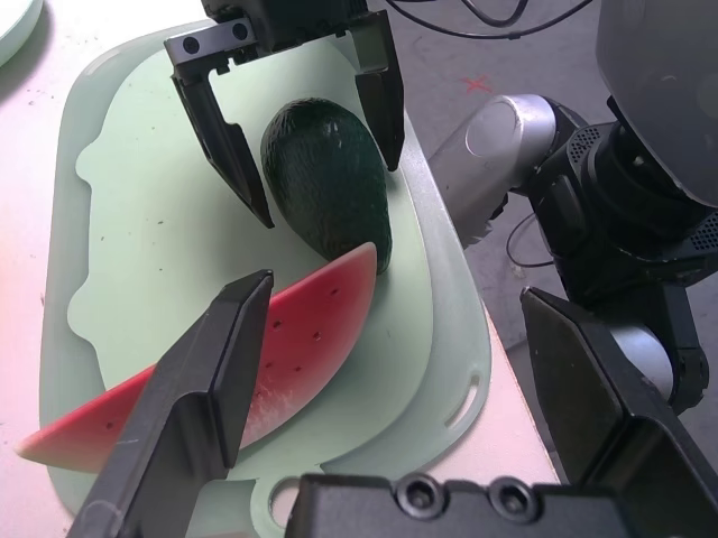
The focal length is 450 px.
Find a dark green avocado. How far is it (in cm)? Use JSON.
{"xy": [322, 165], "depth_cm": 21.1}
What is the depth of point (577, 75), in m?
1.341
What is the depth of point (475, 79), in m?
1.358
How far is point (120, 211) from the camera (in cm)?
25.0
